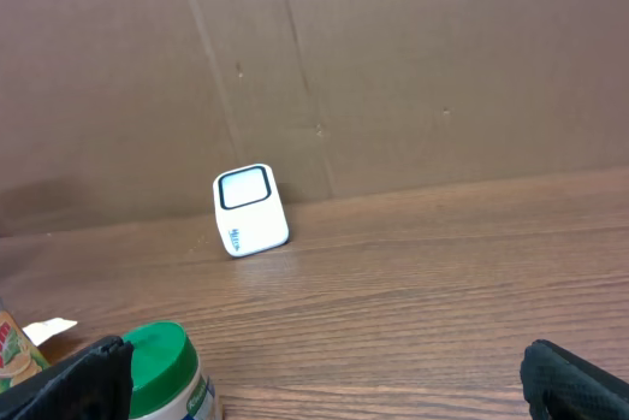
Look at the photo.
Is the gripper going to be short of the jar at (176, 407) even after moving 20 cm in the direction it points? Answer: no
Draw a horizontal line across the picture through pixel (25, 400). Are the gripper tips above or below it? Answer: above
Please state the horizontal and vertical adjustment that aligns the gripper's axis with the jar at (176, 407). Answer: left 10.7 cm and down 15.0 cm
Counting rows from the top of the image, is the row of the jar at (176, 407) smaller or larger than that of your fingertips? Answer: larger
